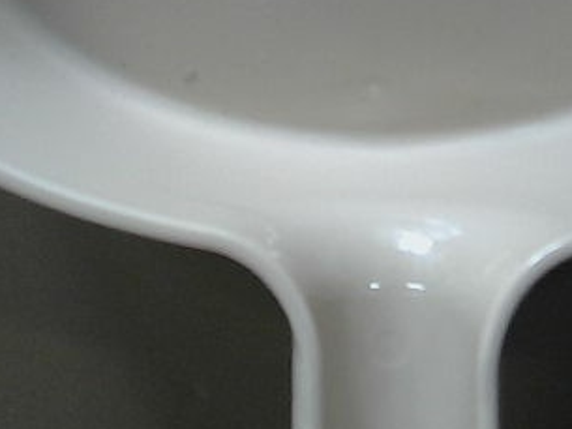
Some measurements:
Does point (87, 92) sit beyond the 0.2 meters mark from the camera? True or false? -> false
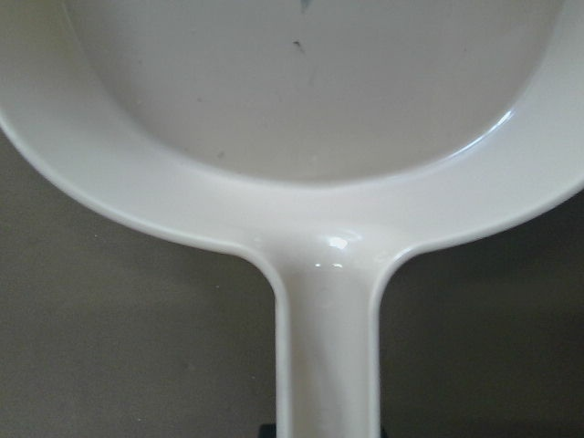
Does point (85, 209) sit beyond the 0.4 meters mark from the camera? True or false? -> false
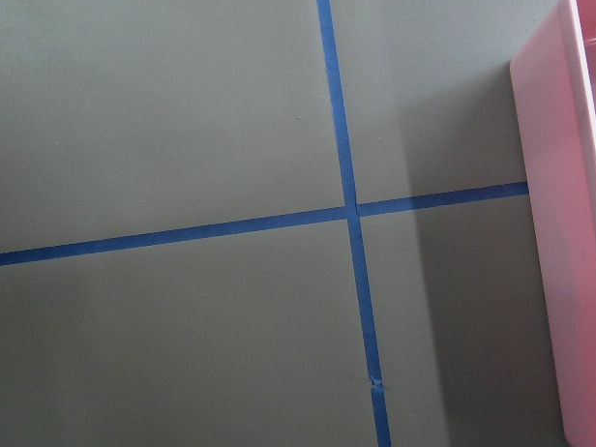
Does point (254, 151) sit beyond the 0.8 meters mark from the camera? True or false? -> false
